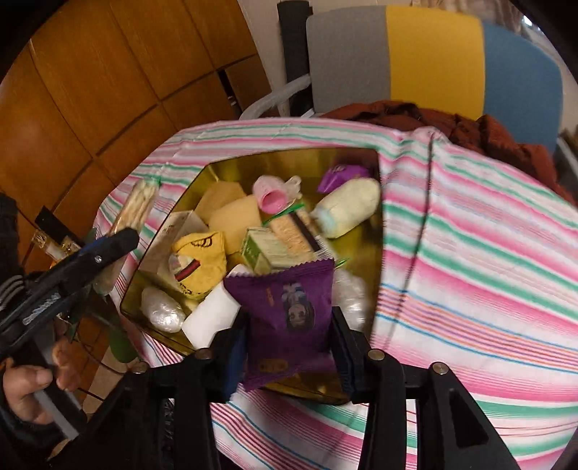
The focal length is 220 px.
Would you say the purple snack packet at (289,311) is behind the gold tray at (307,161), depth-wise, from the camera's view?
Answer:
No
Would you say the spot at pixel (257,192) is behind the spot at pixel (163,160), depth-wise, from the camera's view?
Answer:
No
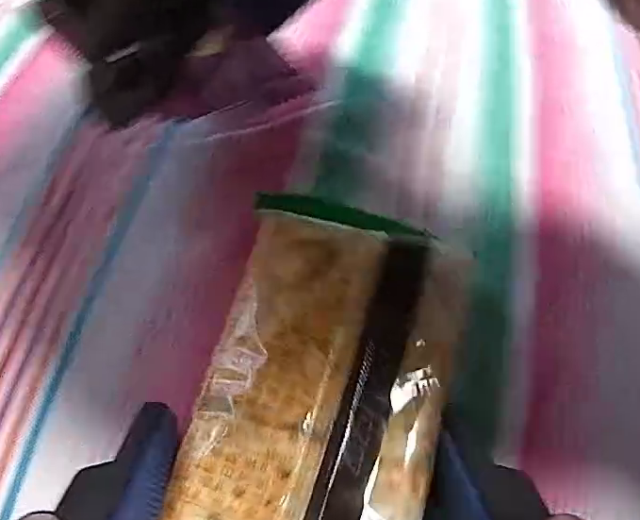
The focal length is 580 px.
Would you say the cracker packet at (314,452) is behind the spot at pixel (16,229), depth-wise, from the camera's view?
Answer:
No
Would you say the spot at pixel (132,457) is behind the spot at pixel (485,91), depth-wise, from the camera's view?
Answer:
No
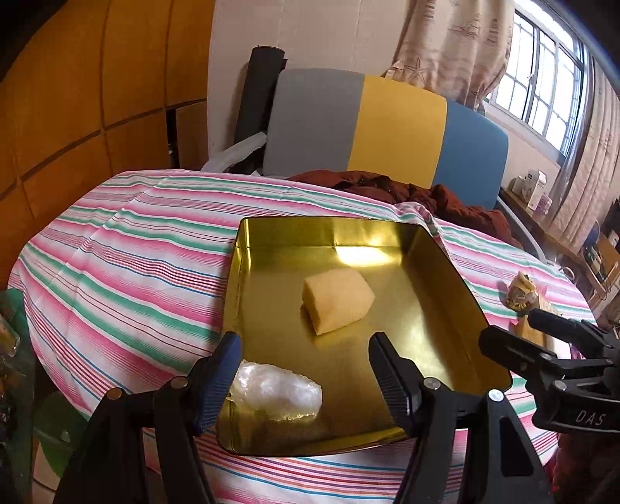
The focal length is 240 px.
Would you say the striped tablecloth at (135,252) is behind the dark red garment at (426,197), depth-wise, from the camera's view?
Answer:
No
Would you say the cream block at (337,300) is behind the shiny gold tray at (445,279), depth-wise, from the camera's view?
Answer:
No
